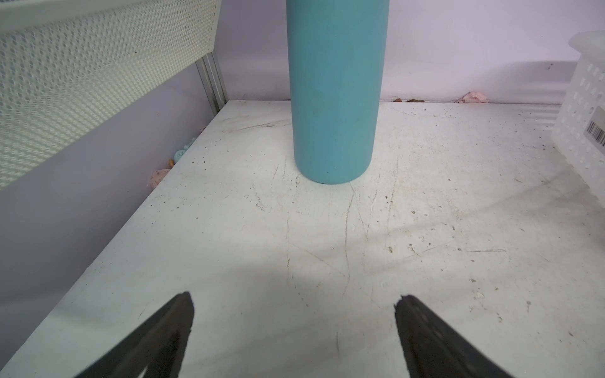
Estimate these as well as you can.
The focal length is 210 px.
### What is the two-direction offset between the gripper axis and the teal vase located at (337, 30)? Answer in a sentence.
You'd go 2.9 cm to the right and 11.3 cm up.

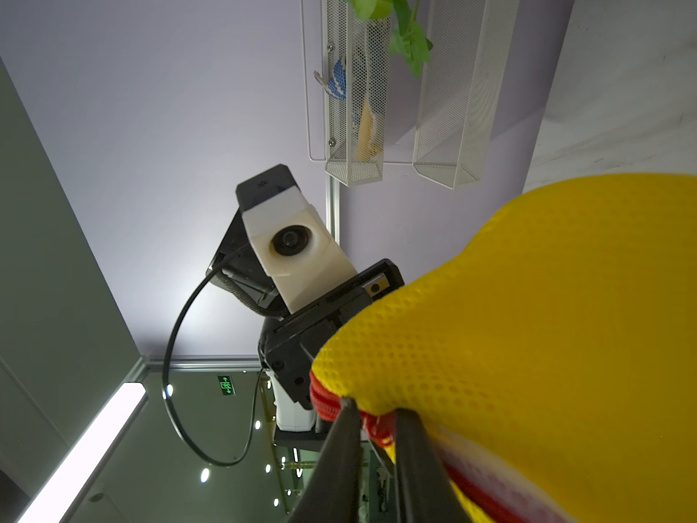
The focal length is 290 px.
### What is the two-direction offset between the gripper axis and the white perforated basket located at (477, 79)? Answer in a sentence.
You'd go 13.6 cm to the right and 11.0 cm up.

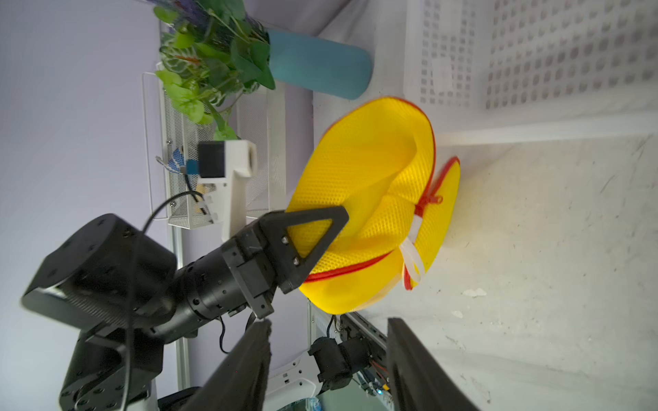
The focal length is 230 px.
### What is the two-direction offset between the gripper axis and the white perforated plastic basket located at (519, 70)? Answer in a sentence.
You'd go 22.9 cm to the right and 9.5 cm up.

